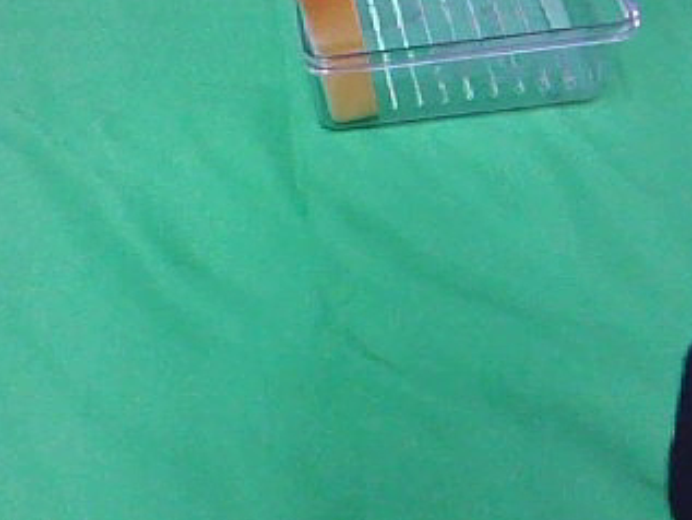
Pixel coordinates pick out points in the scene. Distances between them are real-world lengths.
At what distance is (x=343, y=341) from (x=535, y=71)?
14.0 cm

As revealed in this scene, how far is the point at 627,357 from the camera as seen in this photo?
401mm

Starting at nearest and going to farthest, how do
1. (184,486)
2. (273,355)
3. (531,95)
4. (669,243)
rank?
(184,486), (273,355), (669,243), (531,95)

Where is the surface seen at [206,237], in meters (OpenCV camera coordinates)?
(-0.056, -0.009, 0.428)

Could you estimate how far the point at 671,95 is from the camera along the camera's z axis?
1.533ft

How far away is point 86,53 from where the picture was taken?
48.3 centimetres

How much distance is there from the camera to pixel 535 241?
0.427m

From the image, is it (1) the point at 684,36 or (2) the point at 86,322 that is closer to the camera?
(2) the point at 86,322

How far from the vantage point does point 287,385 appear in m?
0.394

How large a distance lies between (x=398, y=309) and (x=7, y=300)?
150 millimetres

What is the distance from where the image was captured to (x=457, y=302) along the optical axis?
41.2 centimetres

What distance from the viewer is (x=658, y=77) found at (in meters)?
0.473

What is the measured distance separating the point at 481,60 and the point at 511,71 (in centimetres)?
1.7

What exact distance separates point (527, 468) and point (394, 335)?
6.5 centimetres

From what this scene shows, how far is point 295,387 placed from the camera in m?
0.394

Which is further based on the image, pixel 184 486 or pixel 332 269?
pixel 332 269

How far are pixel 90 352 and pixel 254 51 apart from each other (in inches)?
6.39

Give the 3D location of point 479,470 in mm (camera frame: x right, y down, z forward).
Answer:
(44, 70, 378)

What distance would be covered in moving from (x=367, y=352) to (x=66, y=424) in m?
0.111

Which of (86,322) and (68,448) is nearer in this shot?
(68,448)

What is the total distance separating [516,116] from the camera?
46.1 cm

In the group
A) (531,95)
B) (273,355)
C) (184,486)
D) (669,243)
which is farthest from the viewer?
(531,95)

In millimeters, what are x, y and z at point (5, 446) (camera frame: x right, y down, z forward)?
(-120, 65, 381)
